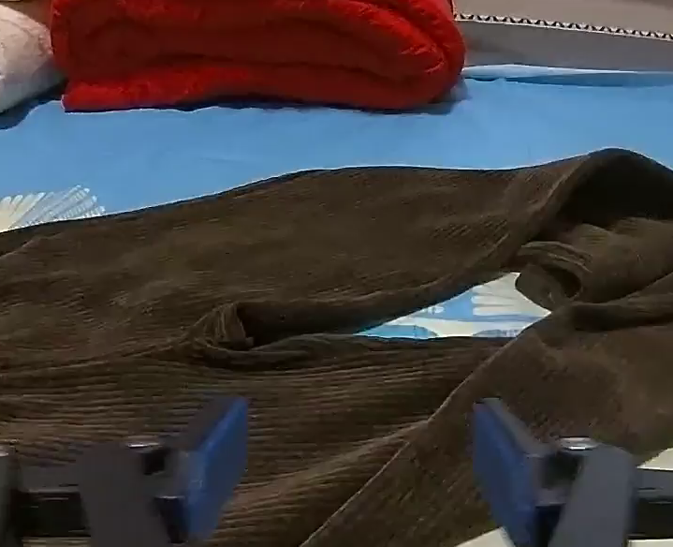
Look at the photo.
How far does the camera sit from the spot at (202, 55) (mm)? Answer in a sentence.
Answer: The spot at (202, 55) appears at a camera distance of 927 mm.
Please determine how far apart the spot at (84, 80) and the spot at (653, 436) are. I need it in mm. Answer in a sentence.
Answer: The spot at (84, 80) and the spot at (653, 436) are 886 mm apart.
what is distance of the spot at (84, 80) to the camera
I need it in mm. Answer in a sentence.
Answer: The photo places the spot at (84, 80) at a depth of 962 mm.
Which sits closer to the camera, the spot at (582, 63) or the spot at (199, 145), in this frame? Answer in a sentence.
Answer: Looking at the spot at (582, 63) and the spot at (199, 145), the camera sits closer to the spot at (199, 145).
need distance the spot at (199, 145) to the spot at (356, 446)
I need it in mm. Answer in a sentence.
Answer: The real-world distance between the spot at (199, 145) and the spot at (356, 446) is approximately 536 mm.
